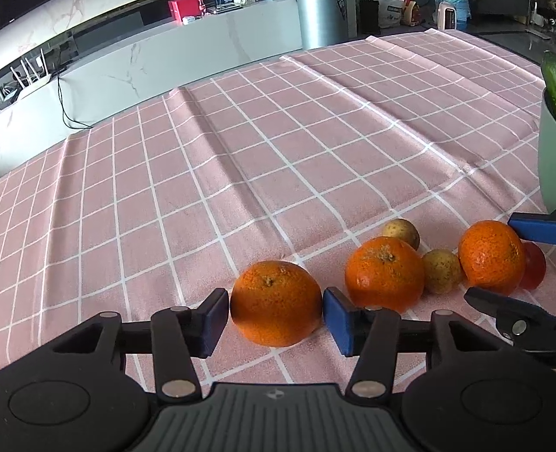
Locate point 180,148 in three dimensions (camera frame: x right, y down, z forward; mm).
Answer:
(-99, -79, 312)

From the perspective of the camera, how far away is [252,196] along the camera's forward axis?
248 mm

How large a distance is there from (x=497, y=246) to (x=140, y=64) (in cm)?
159.5

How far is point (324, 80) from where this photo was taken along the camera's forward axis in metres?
0.375

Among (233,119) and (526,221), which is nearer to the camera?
(526,221)

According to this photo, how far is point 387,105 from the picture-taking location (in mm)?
322

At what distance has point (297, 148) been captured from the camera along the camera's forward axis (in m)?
0.286

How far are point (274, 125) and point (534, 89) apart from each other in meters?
0.402

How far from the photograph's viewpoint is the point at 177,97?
1.302 ft

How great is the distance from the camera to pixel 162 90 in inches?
56.66

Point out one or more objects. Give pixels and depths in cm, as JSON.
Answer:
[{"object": "metal bin", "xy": [321, 13], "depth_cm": 129.4}, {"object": "tablecloth", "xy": [273, 154], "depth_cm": 28.3}]

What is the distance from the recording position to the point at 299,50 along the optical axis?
1.612 m

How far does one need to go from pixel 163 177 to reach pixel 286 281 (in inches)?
7.26

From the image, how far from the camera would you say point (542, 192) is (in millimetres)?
189

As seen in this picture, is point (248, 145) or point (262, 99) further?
point (262, 99)

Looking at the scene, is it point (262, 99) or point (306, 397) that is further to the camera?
point (262, 99)

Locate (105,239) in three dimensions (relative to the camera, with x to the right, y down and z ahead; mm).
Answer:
(-142, 11, 240)

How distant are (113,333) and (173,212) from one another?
0.584 feet
